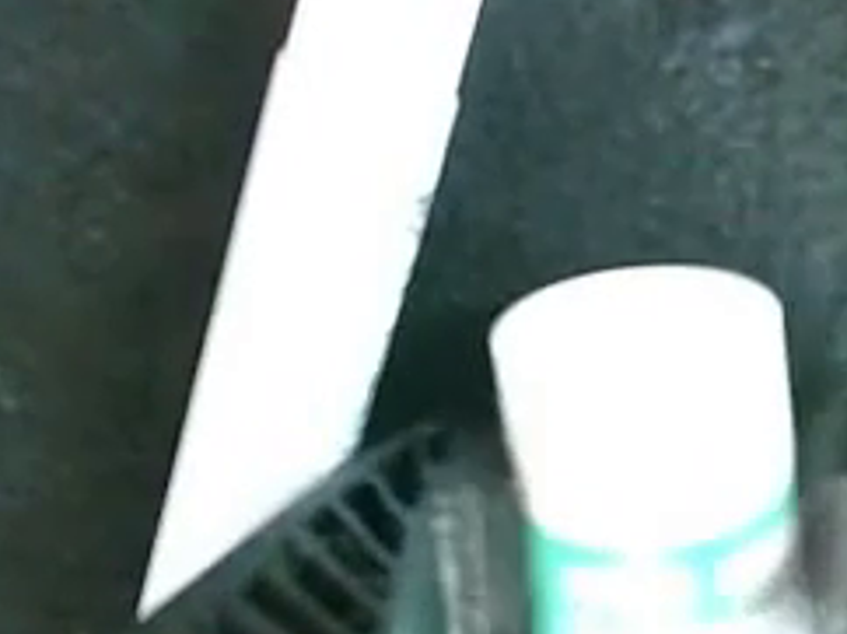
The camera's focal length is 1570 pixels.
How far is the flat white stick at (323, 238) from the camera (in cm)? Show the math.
Physical size ≈ 1.3 cm
Opposite edges: (236, 217), (413, 261)
Size in the image = √((413 - 236)² + (261 - 217)²) = 182 px
Distance = focal length × physical size / size in the image = 1570 × 1.3 / 182 = 11.2 cm
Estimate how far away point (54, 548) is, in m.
0.127
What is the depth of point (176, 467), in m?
0.126
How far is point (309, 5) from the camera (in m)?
0.113
